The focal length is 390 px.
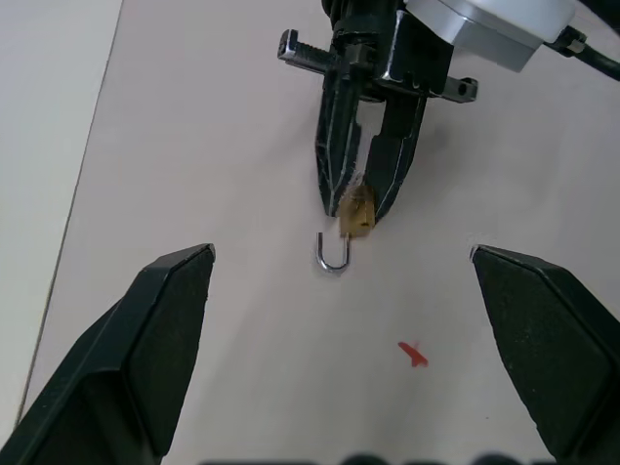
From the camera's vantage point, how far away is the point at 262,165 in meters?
0.220

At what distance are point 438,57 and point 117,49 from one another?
24.9 centimetres

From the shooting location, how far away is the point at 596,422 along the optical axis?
6.3cm

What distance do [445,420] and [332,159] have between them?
0.130 m

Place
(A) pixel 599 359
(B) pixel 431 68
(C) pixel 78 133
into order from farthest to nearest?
1. (C) pixel 78 133
2. (B) pixel 431 68
3. (A) pixel 599 359

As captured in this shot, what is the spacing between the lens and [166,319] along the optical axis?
70 mm

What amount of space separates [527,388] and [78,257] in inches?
8.70

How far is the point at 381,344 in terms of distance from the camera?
7.36 inches

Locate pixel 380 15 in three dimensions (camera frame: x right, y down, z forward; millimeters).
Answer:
(28, -88, 156)

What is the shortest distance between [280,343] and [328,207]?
70 millimetres

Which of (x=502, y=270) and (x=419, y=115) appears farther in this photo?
(x=419, y=115)

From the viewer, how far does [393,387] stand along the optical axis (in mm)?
180

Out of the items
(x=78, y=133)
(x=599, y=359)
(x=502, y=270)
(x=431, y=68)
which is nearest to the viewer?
(x=599, y=359)

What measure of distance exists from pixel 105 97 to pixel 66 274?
0.432 feet

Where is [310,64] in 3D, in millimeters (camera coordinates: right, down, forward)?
(0, -86, 199)

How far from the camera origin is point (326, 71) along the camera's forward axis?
189 mm

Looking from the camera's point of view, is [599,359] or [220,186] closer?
[599,359]

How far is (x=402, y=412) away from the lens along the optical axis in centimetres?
17.7

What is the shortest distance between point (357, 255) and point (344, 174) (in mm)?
44

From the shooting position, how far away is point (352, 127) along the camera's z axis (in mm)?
180

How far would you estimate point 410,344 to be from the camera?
0.188 metres

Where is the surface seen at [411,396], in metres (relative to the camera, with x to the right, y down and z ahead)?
(0.047, 0.076, 0.179)

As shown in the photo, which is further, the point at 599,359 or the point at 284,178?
the point at 284,178
